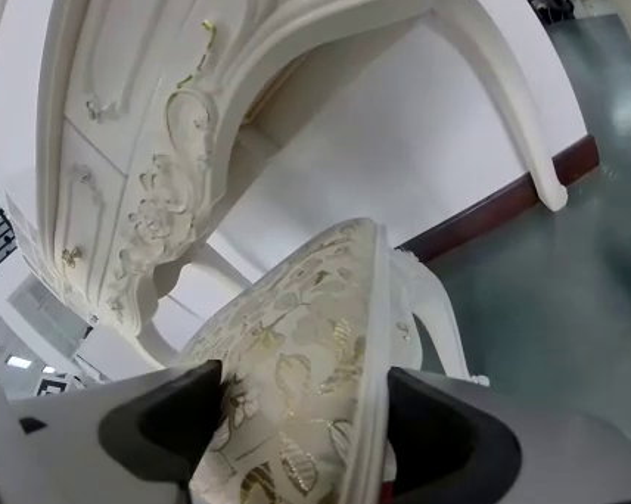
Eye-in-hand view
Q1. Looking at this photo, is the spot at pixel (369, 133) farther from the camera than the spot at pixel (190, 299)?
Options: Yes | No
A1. No

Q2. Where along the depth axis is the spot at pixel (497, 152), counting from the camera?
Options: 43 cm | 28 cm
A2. 43 cm

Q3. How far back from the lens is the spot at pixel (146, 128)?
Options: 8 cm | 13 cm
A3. 13 cm

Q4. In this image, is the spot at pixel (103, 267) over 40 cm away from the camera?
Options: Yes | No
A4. No

